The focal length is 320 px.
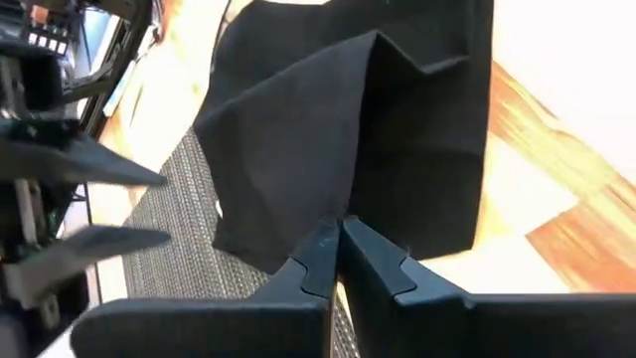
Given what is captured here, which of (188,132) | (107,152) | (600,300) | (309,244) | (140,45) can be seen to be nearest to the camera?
(600,300)

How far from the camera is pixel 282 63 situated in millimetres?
262

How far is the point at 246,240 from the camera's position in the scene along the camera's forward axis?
0.277 metres

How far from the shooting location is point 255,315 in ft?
0.113

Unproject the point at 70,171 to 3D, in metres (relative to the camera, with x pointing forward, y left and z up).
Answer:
(0.175, 0.134, 0.004)

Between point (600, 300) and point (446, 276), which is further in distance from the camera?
point (446, 276)

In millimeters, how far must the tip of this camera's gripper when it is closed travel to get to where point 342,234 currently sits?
18

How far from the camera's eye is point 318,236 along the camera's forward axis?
8.7 centimetres

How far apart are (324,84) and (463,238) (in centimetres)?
11.4

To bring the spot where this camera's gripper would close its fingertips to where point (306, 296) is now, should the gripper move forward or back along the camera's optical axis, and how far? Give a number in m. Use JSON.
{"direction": "back", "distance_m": 0.050}

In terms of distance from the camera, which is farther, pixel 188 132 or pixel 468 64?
pixel 188 132

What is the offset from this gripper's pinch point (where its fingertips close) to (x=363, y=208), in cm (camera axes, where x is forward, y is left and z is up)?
(10.2, -2.0, -0.1)

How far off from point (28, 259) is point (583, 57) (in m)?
0.302

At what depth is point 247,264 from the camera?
0.290m

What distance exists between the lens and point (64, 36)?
1.895 meters

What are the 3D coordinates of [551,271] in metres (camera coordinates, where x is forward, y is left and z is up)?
(0.149, -0.109, -0.044)

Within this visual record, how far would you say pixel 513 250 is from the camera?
16.0 cm

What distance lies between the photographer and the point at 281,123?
21.1 centimetres

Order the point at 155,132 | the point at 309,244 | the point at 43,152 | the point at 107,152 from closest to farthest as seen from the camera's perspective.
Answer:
the point at 309,244, the point at 43,152, the point at 107,152, the point at 155,132

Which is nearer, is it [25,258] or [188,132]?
[25,258]

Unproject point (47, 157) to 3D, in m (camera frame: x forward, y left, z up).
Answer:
(0.170, 0.142, 0.011)

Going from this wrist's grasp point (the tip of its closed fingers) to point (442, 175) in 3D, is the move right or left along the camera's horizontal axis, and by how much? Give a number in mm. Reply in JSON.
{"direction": "right", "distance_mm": 62}

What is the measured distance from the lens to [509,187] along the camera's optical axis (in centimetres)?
16.3

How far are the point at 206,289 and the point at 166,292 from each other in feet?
0.291

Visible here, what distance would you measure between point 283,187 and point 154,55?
38.7cm

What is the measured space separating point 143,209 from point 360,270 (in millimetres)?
450

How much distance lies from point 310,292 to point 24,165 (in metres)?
0.186
